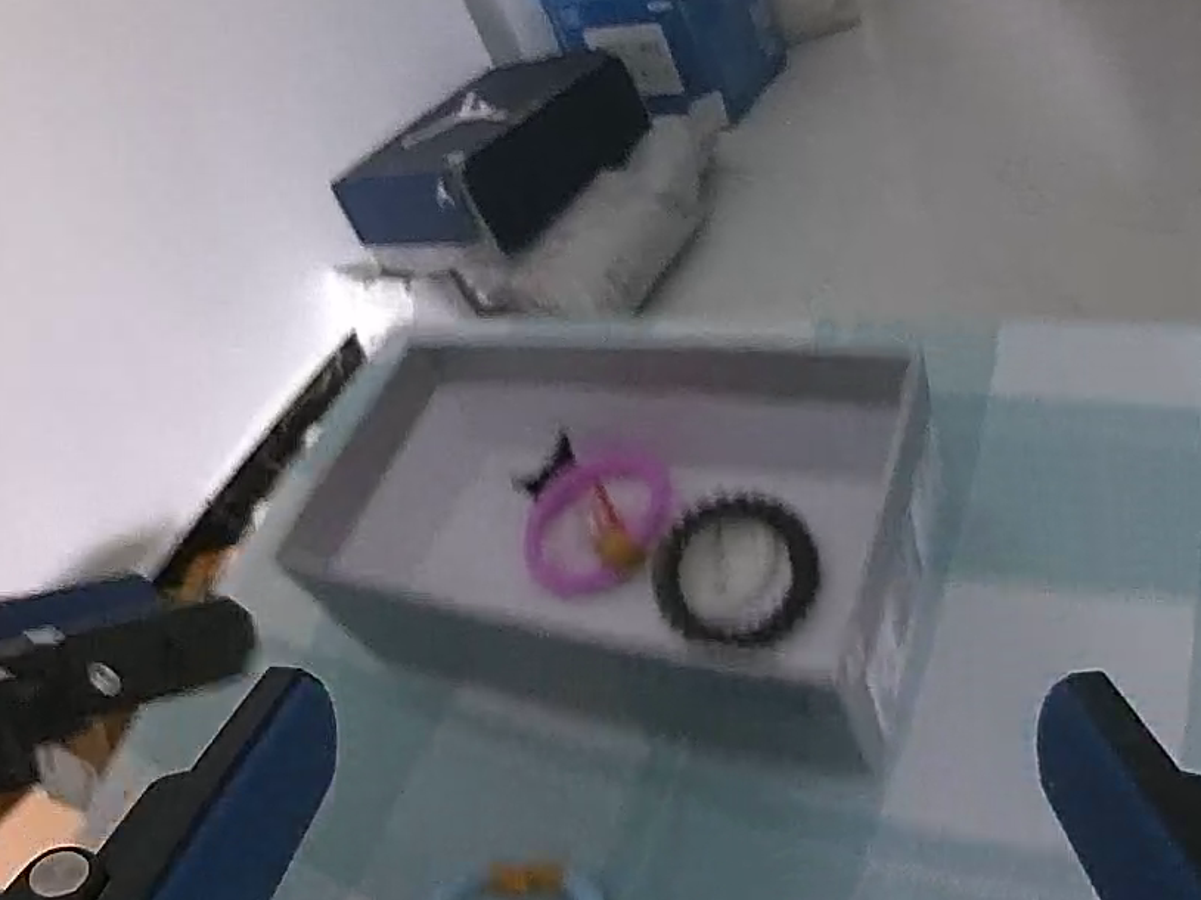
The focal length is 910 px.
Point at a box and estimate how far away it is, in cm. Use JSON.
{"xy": [506, 154], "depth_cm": 99.8}
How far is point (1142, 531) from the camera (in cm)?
24.0
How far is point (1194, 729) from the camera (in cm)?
19.6
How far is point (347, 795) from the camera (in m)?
0.262
